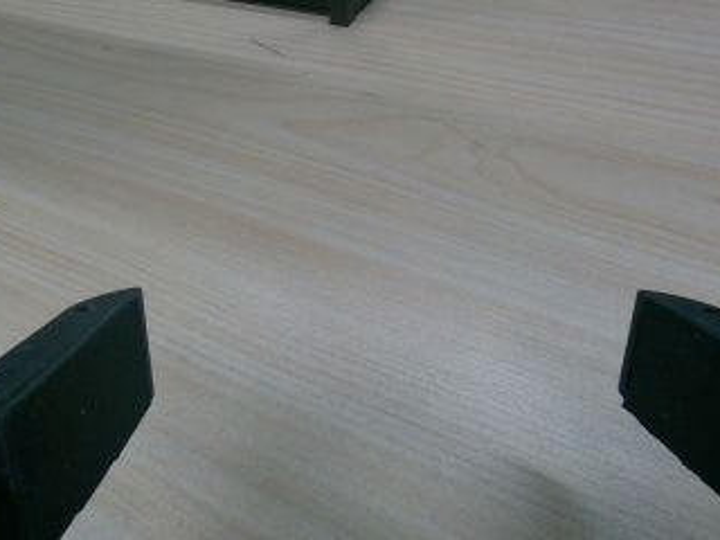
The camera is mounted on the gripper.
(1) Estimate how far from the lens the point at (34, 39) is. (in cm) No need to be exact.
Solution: 38 centimeters, roughly.
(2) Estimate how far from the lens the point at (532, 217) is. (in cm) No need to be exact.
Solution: 23 centimeters, roughly.
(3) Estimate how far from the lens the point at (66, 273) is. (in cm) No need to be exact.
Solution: 21 centimeters, roughly.
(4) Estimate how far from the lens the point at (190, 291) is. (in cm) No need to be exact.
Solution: 21 centimeters, roughly.
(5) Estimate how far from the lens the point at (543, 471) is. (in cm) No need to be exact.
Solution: 16 centimeters, roughly.
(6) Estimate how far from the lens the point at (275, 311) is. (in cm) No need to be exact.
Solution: 20 centimeters, roughly.
